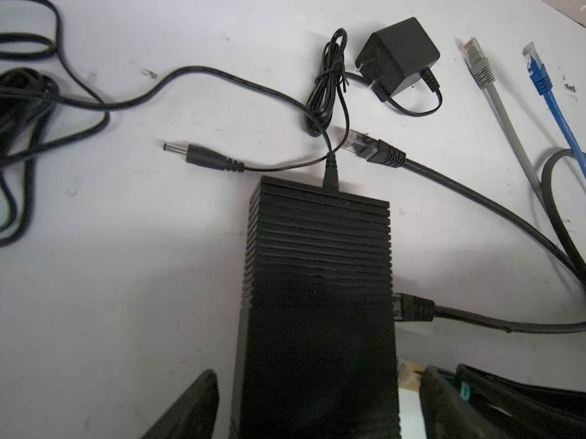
(1) Compared with the plug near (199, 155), which side edge of the frame is the black power adapter farther from, left or right?
Solution: left
(2) Sweeping a vertical line from the image's left edge toward its right, would it reach the plug before the black power adapter?
Solution: yes
(3) If this photo were rotated 180 degrees, which would then sit nearer the top edge, the black power adapter or the plug?
Solution: the plug
